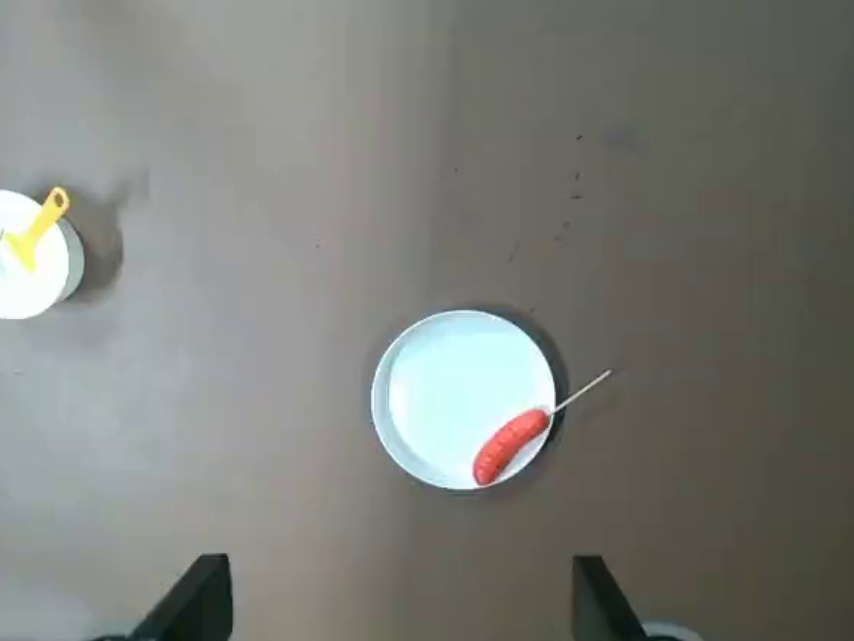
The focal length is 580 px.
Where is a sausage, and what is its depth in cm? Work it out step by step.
Position in the image: (526, 427)
Endpoints: (474, 477), (542, 409)
Apparent span = √((542 − 474)² + (477 − 409)²) = 96 px
Real span ≈ 9.5 cm
Distance = focal length × real span / apparent span = 580 × 9.5 / 96 = 57.4 cm
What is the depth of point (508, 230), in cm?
56.8
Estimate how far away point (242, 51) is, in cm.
54.6
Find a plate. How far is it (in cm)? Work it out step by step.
Position in the image: (462, 370)
Endpoints: (396, 461), (517, 325)
Apparent span = √((517 − 396)² + (461 − 325)²) = 182 px
Real span ≈ 18.4 cm
Distance = focal length × real span / apparent span = 580 × 18.4 / 182 = 58.6 cm
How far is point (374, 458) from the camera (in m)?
0.607
